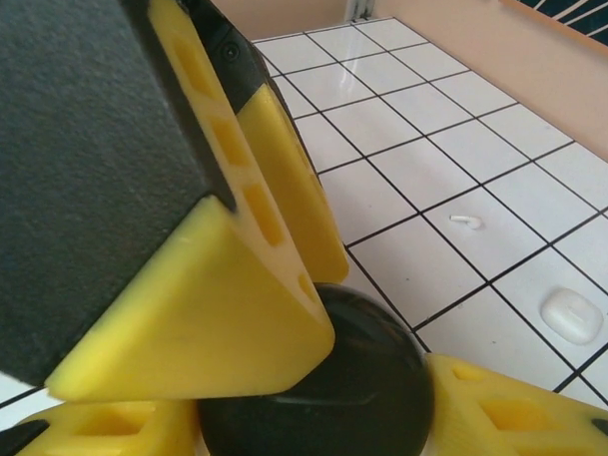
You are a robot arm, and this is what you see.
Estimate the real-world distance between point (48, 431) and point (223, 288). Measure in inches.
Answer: 1.6 inches
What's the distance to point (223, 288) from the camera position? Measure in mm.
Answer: 48 millimeters
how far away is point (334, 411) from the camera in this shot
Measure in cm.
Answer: 7.2 centimeters
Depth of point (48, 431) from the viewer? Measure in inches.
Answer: 2.4 inches
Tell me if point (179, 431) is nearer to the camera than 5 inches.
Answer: Yep
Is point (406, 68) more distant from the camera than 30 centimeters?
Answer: Yep
